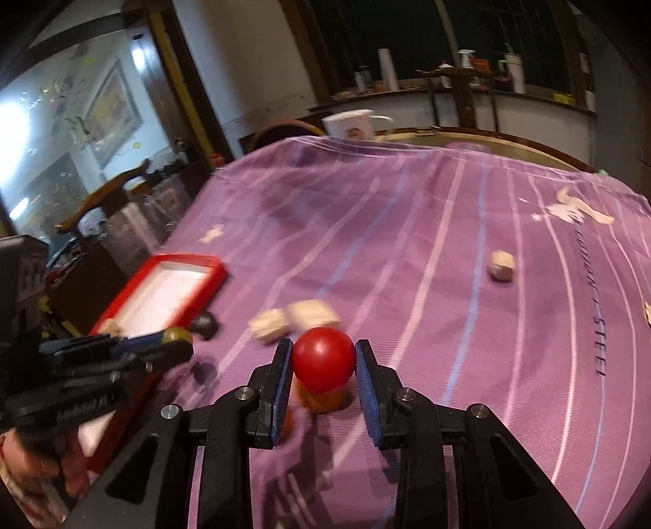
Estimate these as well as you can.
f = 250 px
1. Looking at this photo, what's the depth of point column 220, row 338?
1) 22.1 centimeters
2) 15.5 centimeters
1
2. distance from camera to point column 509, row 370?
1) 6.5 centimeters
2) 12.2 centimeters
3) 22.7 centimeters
2
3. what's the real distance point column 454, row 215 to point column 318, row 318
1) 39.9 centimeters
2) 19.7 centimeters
2
